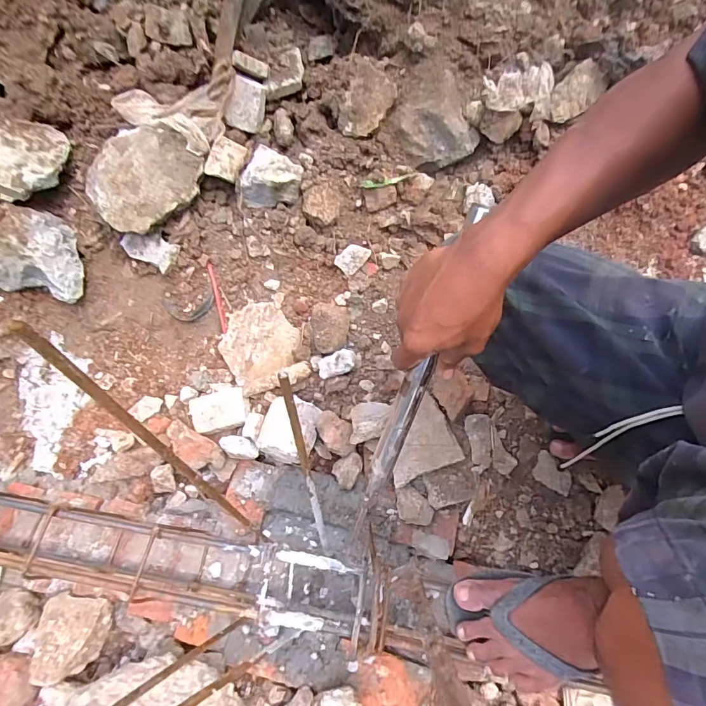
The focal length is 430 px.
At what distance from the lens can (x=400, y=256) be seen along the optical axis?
2.692 feet

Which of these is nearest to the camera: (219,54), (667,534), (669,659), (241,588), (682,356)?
(669,659)

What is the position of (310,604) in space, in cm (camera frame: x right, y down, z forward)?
(-6.9, 40.4, 68.4)

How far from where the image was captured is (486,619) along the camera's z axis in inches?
19.10

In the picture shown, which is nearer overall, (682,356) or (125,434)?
(682,356)

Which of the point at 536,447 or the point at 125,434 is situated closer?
the point at 536,447

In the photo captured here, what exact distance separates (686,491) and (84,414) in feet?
2.973

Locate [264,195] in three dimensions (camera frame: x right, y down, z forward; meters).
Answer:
(-0.167, -0.296, 0.800)

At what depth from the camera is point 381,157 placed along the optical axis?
0.783m

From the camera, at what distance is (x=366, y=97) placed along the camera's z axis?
751mm

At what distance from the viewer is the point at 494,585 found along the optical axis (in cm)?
49.3

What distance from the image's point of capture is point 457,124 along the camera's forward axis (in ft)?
2.436

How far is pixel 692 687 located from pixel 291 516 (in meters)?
0.665

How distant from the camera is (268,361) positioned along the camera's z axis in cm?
82.0

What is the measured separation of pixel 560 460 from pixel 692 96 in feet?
1.821

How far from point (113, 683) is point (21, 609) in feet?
0.718

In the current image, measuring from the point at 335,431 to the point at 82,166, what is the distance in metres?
0.663

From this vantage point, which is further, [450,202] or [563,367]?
[450,202]

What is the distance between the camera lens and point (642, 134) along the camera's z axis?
30.7cm

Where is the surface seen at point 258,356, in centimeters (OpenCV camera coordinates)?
(-18.1, 0.7, 81.8)

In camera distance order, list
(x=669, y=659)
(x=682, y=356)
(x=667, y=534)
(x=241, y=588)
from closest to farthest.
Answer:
(x=669, y=659), (x=667, y=534), (x=682, y=356), (x=241, y=588)

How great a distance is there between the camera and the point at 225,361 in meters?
0.830

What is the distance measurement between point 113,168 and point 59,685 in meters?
0.785
